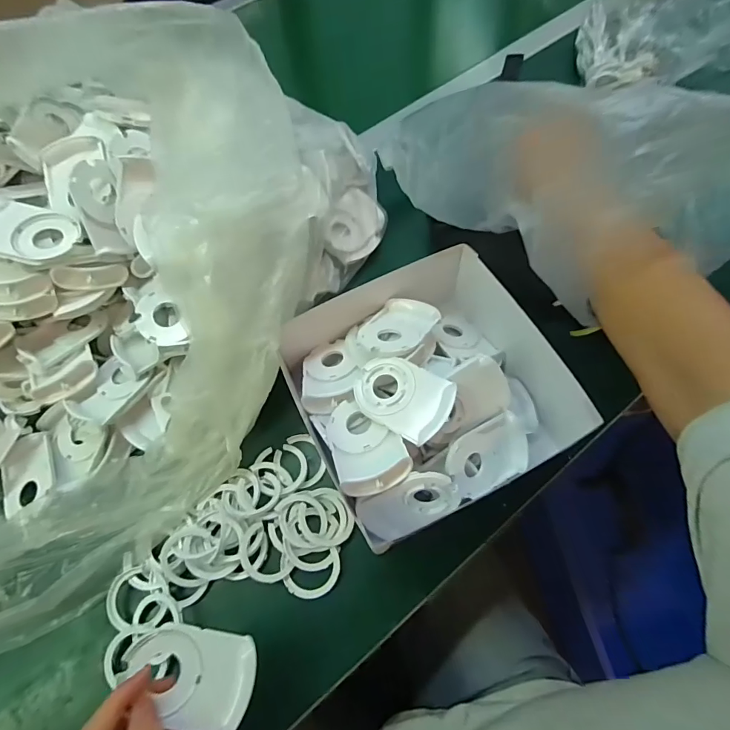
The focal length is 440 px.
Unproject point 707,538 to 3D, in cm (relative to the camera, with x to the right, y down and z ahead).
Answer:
(18.7, 9.5, 24.0)

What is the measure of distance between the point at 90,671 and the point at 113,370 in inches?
9.88

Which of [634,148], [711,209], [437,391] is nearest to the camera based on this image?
[634,148]

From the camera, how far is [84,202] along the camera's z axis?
374mm

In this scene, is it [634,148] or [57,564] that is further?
[57,564]

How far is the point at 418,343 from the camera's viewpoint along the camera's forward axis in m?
0.380

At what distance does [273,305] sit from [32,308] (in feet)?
0.692

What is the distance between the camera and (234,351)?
0.372m

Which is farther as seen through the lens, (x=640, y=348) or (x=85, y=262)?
(x=85, y=262)

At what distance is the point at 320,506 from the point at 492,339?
235 millimetres

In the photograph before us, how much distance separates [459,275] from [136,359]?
324mm

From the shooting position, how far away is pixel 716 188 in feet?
1.309

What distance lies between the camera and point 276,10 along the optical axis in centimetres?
205.6

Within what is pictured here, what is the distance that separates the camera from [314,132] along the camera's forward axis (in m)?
0.515

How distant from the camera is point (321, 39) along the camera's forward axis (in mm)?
2157

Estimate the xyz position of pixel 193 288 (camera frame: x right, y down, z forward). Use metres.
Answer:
(-0.139, -0.062, 0.355)

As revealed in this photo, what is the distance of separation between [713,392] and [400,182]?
36.3 cm

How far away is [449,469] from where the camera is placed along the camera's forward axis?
351 millimetres

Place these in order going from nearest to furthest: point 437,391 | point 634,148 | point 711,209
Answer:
point 634,148
point 437,391
point 711,209

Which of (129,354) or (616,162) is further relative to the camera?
(129,354)

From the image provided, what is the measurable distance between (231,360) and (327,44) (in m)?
2.378

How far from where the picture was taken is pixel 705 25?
639 mm

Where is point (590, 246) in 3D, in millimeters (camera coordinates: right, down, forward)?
(164, -86, 319)
